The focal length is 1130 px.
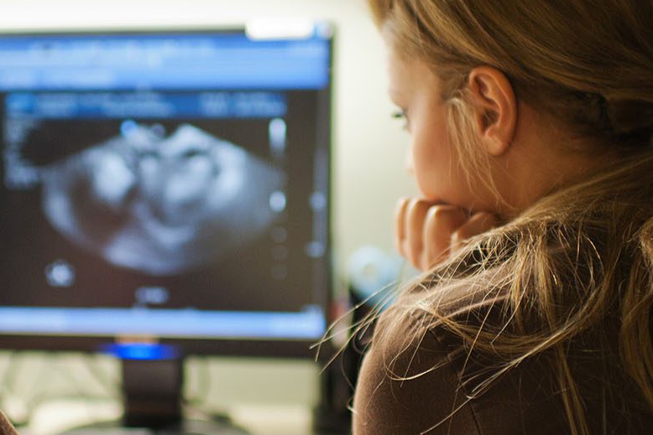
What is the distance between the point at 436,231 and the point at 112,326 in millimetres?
592

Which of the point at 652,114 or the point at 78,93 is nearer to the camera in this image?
the point at 652,114

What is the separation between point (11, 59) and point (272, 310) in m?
0.50

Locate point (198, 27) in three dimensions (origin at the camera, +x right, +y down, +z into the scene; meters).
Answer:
(-0.17, -0.25, 1.52)

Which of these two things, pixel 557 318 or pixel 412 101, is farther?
pixel 412 101

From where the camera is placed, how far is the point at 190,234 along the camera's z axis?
1.52 meters

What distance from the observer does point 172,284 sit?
4.98ft

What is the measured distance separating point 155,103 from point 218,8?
0.25 m

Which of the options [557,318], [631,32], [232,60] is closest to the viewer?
[557,318]

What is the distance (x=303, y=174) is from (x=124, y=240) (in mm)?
260

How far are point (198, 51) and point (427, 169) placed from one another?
56 centimetres

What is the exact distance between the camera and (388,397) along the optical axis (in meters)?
0.84

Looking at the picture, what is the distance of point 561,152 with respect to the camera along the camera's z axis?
970 millimetres

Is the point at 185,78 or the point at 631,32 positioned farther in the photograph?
the point at 185,78

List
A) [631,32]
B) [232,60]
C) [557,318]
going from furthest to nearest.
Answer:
[232,60] → [631,32] → [557,318]

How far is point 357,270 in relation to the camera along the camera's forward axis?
1542mm

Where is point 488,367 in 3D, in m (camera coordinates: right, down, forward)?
(0.11, 0.10, 0.79)

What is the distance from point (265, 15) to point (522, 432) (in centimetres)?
106

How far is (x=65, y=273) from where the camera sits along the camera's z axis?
5.03 feet

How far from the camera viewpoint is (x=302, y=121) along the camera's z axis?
1.51 metres

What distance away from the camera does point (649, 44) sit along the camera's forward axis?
0.95 meters

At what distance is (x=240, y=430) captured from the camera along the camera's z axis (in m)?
1.52

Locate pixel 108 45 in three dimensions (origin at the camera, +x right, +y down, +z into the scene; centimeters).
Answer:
(-30, -23, 153)
